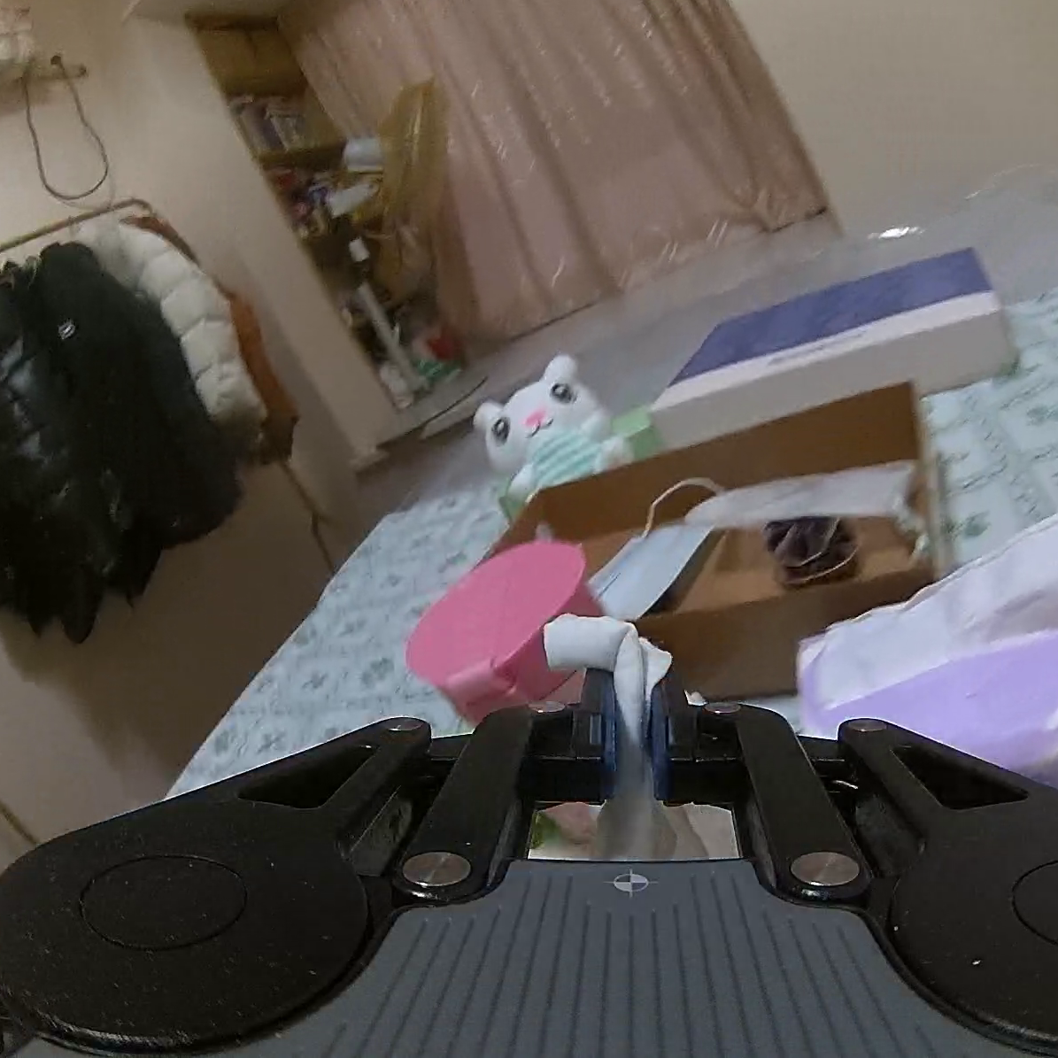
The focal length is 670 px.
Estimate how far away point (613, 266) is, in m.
2.13
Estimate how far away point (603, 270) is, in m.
2.15
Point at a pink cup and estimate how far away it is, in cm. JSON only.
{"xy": [476, 644], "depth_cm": 26.5}
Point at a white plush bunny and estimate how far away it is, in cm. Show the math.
Position in the image: (550, 436)
Opposite edges: (496, 469), (599, 404)
Size in the image = √((599 − 496)² + (469 − 404)²) = 122 px
True size ≈ 12.5 cm
Depth = focal length × true size / size in the image = 670 × 12.5 / 122 = 68.6 cm
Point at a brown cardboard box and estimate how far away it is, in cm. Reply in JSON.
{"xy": [731, 632], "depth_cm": 32.2}
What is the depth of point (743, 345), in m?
0.70
